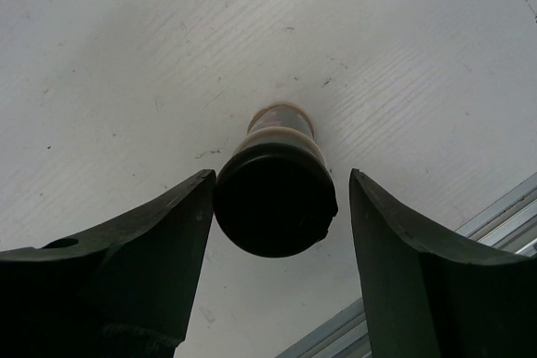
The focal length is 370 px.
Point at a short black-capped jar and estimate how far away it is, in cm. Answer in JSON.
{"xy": [276, 201], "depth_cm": 11.8}
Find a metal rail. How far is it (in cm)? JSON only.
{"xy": [520, 209], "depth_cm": 23.5}
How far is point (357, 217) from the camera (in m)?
0.14
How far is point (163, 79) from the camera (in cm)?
21.0
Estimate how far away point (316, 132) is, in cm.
21.9
